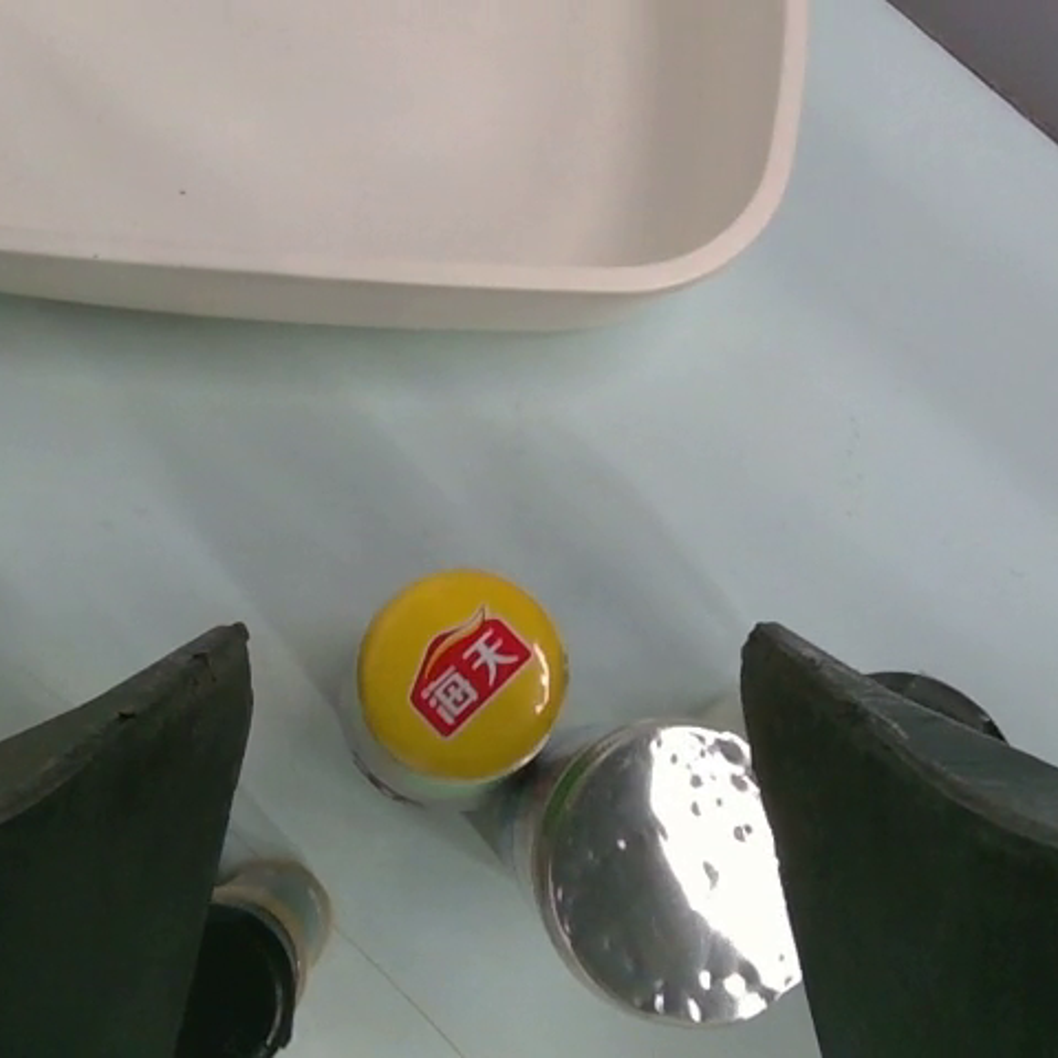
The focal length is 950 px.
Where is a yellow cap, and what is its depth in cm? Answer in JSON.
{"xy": [461, 671], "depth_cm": 14.5}
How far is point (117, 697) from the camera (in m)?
0.113
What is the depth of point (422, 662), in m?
0.144
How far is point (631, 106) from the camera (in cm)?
38.7
